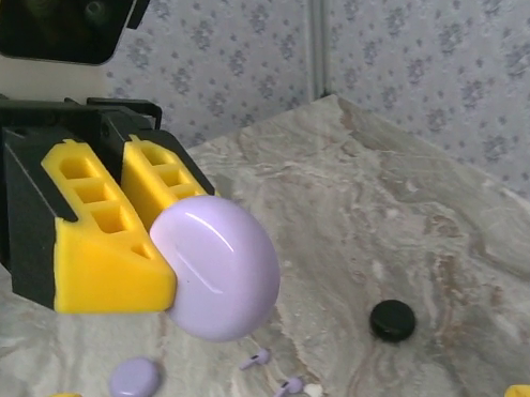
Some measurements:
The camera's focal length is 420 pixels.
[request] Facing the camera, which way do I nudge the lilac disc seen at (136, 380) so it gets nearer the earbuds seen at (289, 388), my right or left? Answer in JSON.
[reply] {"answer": "left"}
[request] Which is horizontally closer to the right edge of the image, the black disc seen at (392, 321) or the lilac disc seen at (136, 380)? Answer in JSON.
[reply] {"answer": "the black disc"}
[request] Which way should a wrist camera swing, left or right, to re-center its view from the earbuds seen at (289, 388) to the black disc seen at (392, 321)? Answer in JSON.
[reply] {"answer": "right"}
